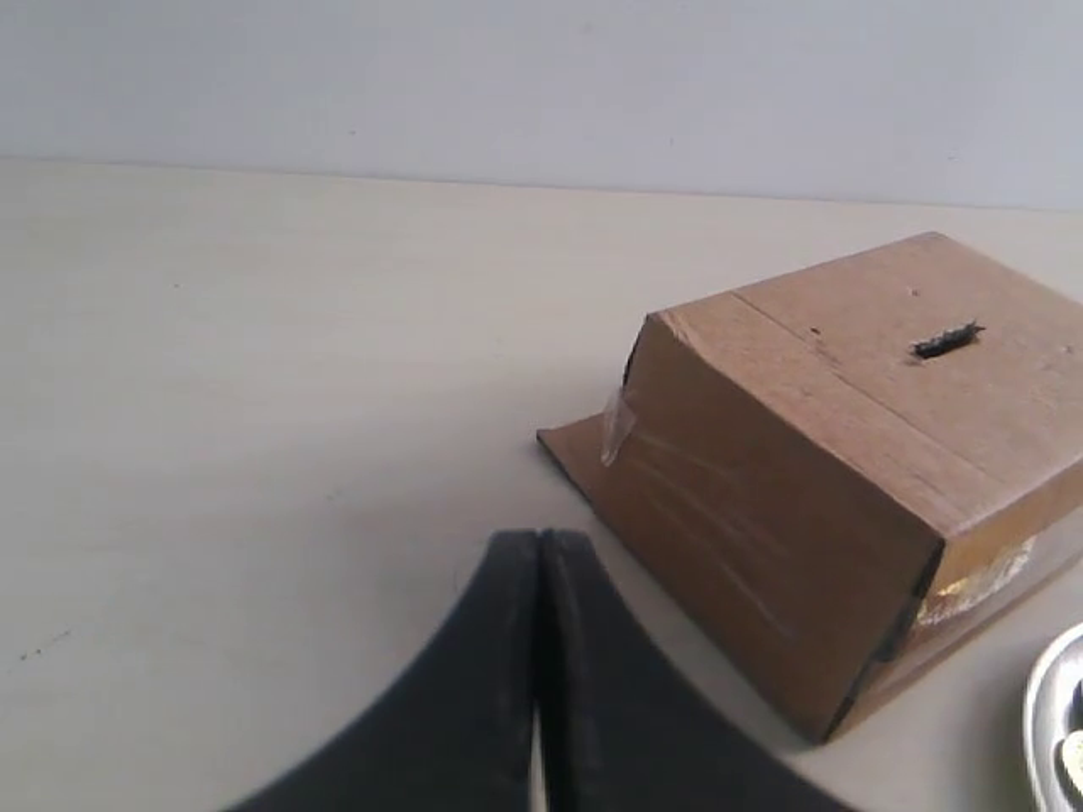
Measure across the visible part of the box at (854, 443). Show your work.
True span ≈ 21.8 cm
Opposite edges: (667, 588), (1052, 292)
Span in pixels = sqrt((1052 - 667)^2 + (588 - 292)^2) = 486 px
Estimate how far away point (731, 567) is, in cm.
31.2
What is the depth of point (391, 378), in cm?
45.5
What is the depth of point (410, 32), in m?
0.599
